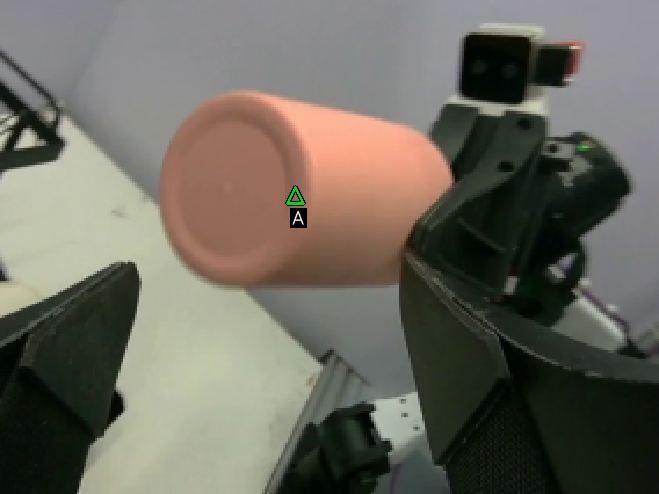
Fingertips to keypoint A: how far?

The fingertips are 32 mm from keypoint A.

